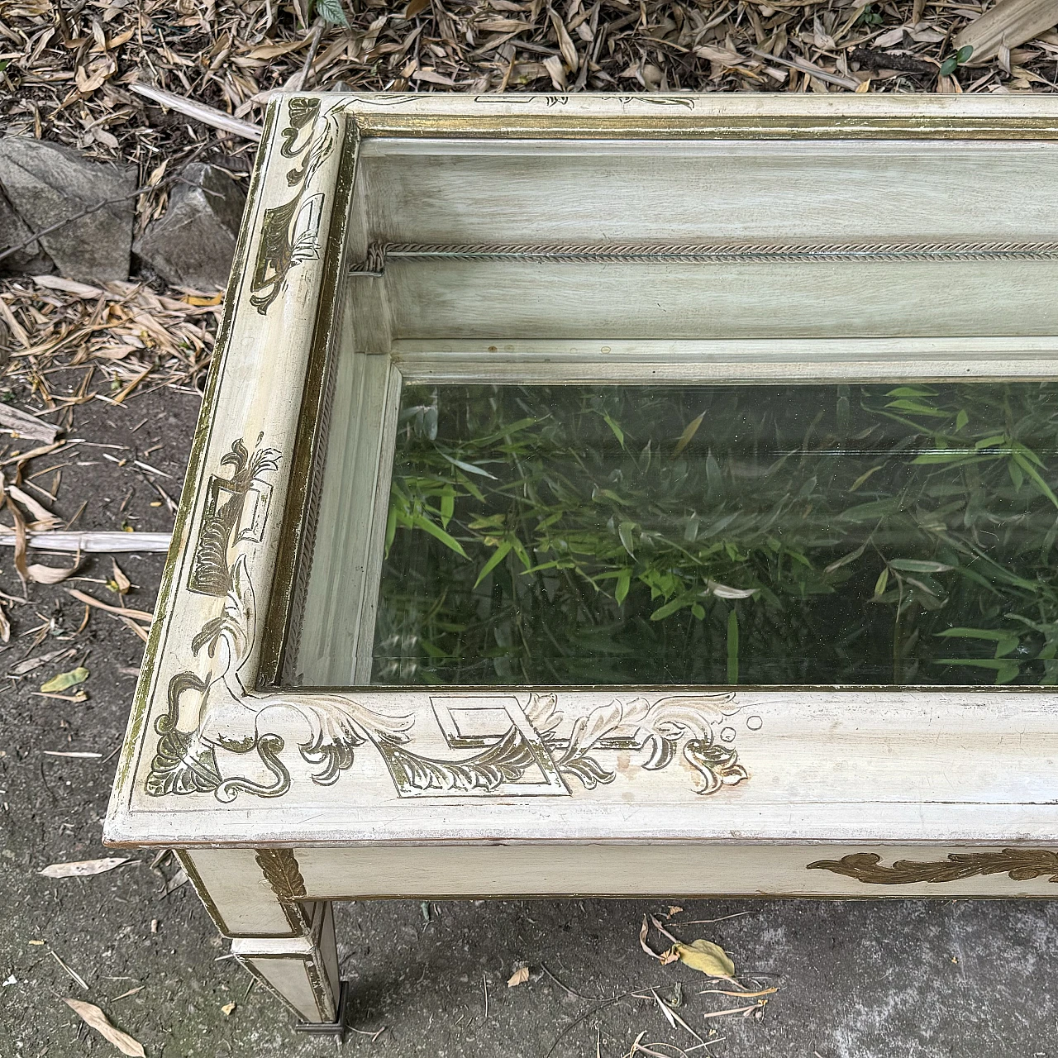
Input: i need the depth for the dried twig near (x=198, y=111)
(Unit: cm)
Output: About 179.5 cm.
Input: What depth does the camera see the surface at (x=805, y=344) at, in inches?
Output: I'd estimate 57.0 in.
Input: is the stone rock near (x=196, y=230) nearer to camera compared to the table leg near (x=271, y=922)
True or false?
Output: False
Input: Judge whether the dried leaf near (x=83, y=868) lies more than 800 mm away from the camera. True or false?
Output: True
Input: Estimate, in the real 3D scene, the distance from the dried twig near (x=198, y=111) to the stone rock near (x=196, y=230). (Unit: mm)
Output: Straight line: 153 mm.
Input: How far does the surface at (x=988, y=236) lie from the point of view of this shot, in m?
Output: I'd say 1.381 m.
